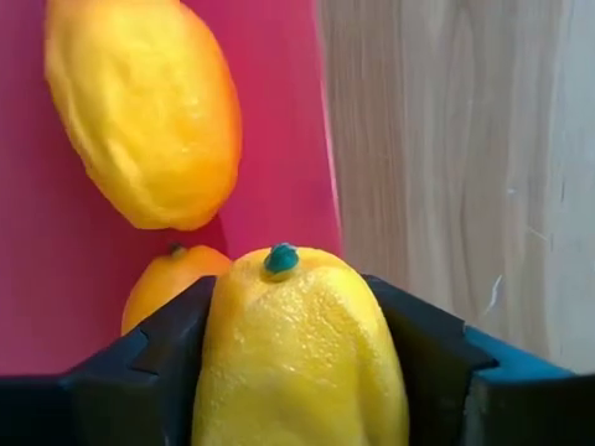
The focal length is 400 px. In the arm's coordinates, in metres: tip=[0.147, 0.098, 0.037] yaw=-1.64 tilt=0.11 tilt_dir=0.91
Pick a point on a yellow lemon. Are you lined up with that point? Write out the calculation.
Yellow lemon: at (300, 385)
Going straight down, the gripper lands at: (295, 291)
Gap right in the picture ≈ 0.001 m
Gap up in the picture ≈ 0.004 m
Picture right, in the arm's axes = (cos(yaw), sin(yaw)) = (cos(-1.64), sin(-1.64)) = (-0.069, -0.998)
Picture up, in the arm's axes = (-sin(yaw), cos(yaw)) = (0.998, -0.069)
Move = gap right · picture right + gap up · picture up = 0.001 · (-0.069, -0.998) + 0.004 · (0.998, -0.069) = (0.004, -0.001) m
Goal = tip + move = (0.147, 0.098) + (0.004, -0.001) = (0.151, 0.097) m
Length of the move = √(0.004² + (-0.001)²) = 0.004 m
Lined up (within 0.02 m)? 0.004 < 0.02, so yes
